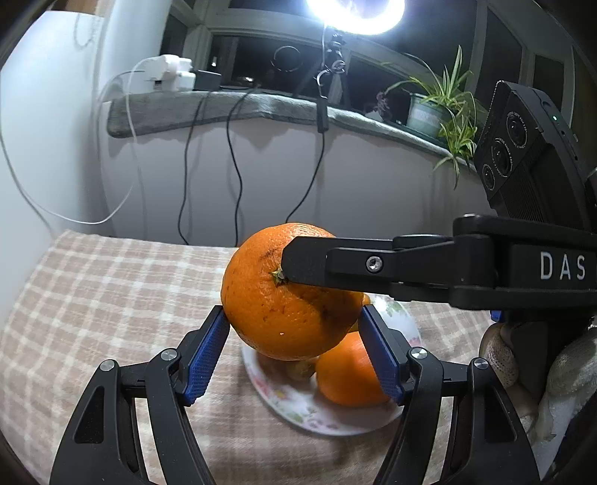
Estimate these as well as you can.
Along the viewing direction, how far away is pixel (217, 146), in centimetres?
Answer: Estimated at 37.1cm.
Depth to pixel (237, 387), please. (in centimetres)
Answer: About 16.4cm from the camera.
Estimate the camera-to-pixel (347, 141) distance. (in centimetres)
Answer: Depth: 39.6cm.
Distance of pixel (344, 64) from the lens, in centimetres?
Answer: Close to 34.8cm.
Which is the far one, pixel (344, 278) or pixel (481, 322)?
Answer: It's pixel (481, 322).
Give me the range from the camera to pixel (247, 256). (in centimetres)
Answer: Somewhere near 10.3cm.
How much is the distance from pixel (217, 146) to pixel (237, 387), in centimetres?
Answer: That's roughly 37.7cm.
